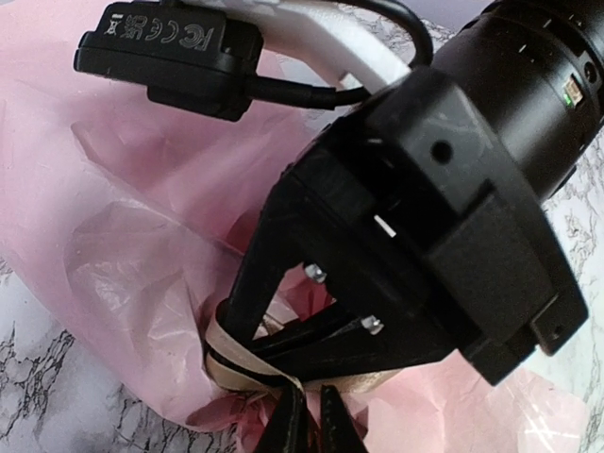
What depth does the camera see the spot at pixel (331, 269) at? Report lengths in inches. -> 2.8 inches
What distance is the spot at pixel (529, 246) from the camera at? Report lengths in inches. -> 1.7 inches
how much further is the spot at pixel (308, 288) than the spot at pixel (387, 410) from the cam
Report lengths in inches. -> 1.3 inches
